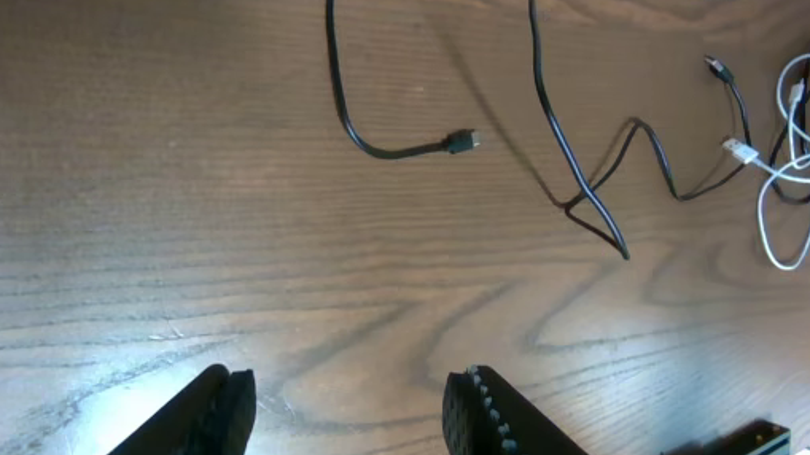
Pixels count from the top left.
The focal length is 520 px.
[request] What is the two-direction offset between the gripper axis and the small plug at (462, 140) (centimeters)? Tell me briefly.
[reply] Move 6.9 centimetres right and 2.9 centimetres down.
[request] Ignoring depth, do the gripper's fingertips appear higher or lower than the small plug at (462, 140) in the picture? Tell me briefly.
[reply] In the picture, the gripper's fingertips appear lower than the small plug at (462, 140).
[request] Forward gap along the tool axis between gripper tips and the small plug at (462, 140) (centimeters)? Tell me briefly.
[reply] About 23.5 centimetres, forward only.
